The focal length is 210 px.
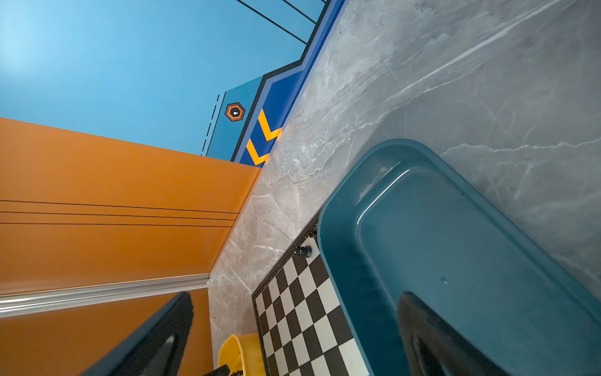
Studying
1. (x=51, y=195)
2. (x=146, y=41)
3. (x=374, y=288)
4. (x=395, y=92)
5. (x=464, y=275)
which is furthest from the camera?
(x=51, y=195)

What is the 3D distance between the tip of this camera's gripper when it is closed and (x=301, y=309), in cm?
29.9

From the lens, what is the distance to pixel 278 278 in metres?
0.422

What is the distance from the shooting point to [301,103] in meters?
0.463

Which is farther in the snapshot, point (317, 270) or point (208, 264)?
point (208, 264)

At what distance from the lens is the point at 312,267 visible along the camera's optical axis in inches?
13.55

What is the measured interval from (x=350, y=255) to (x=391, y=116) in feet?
0.596

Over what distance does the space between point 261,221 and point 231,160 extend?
0.580ft

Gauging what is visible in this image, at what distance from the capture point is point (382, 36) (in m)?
0.309

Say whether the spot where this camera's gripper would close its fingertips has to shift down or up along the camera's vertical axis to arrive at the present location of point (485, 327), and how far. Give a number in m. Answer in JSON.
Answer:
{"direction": "down", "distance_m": 0.066}

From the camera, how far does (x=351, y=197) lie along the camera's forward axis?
27.0 centimetres

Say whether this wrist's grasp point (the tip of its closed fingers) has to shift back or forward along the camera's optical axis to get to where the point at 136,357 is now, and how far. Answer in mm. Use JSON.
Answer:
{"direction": "back", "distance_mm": 31}

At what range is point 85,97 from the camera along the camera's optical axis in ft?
1.251

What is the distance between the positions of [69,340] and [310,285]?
826 millimetres

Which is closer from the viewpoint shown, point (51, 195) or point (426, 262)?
point (426, 262)

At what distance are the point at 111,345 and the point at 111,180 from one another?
21.64 inches

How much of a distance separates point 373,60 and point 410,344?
33.7cm

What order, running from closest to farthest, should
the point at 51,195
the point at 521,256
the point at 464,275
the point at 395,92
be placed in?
the point at 521,256
the point at 464,275
the point at 395,92
the point at 51,195

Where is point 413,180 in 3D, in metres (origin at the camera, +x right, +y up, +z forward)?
(0.138, 0.002, 0.243)

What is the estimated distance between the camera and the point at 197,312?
825 mm

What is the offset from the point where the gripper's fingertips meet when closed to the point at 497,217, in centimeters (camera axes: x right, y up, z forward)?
(13.4, 2.9, 4.3)

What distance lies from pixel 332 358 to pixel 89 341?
0.824 m

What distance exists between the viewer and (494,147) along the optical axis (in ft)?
0.631

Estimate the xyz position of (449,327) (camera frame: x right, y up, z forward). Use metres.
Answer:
(0.052, -0.045, 0.070)

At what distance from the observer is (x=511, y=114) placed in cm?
18.6

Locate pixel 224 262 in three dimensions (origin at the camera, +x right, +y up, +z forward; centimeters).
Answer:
(-24.7, -26.6, 75.4)

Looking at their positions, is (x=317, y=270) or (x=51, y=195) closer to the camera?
(x=317, y=270)
